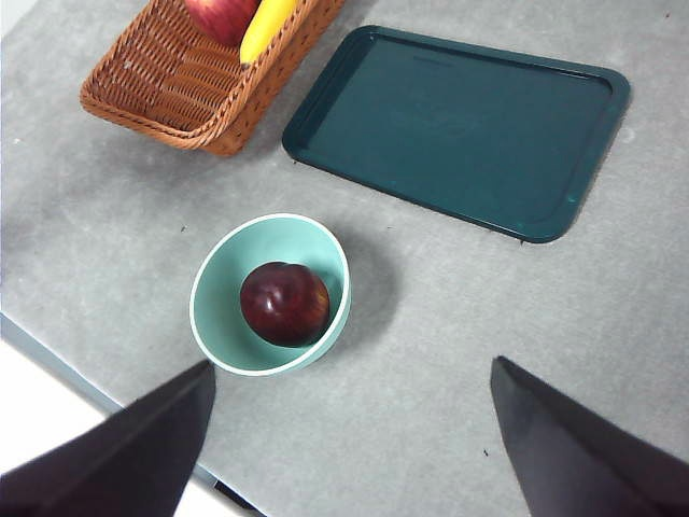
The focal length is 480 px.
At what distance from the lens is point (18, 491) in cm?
6.9

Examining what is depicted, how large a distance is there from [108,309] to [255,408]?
179 millimetres

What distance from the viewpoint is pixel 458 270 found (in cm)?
36.5

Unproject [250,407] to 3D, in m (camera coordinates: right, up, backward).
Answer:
(-0.077, -0.113, -0.366)

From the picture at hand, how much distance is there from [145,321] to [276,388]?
5.57 inches

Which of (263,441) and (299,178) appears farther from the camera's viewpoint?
(299,178)

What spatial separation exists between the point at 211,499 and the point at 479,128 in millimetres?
353

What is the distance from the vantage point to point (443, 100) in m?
0.430

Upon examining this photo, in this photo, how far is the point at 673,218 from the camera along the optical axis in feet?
1.105

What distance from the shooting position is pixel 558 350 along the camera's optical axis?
0.322m

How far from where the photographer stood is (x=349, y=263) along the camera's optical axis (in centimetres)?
39.5

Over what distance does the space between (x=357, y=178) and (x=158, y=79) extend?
278mm

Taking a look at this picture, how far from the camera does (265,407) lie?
0.363 meters

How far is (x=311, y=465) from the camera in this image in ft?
1.100

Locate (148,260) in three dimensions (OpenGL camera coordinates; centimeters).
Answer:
(-19.0, -0.3, -45.2)

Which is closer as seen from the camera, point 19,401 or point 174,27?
point 19,401

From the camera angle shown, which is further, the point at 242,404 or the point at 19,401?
the point at 19,401

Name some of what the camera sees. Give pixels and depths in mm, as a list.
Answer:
- dark green tray (463, 123): 414 mm
- wicker basket (184, 81): 533 mm
- plum (285, 303): 326 mm
